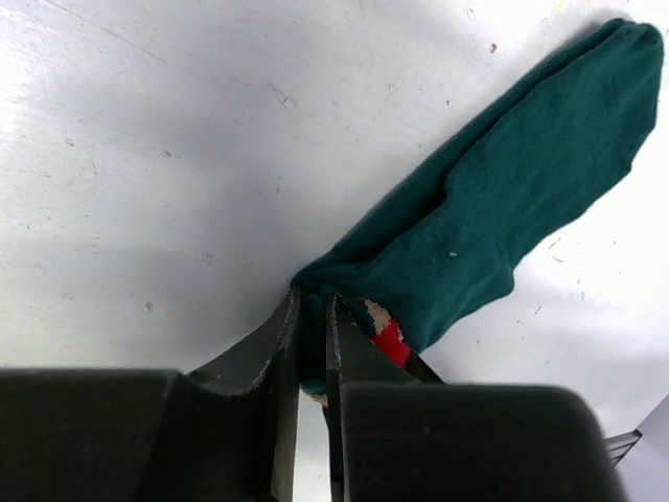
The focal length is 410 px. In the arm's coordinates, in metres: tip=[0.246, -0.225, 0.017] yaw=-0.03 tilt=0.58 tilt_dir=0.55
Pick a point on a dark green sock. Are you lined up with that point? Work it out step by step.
Dark green sock: pixel (435, 253)
Going straight down, the gripper lands at: (304, 286)
Offset right in the image: about 0.047 m
Offset up in the image: about 0.011 m
Image right, in the arm's axes = (cos(yaw), sin(yaw)) = (cos(-0.03), sin(-0.03)) = (1.000, -0.030)
Image up, in the arm's axes = (-sin(yaw), cos(yaw)) = (0.030, 1.000)
Move = offset right * image right + offset up * image up = 0.047 * (1.000, -0.030) + 0.011 * (0.030, 1.000) = (0.047, 0.010) m
Goal = tip + move = (0.246, -0.225) + (0.047, 0.010) = (0.293, -0.215) m
Distance to move = sqrt(0.047^2 + 0.010^2) = 0.048 m
Lined up (within 0.02 m)? 0.048 >= 0.02, so no
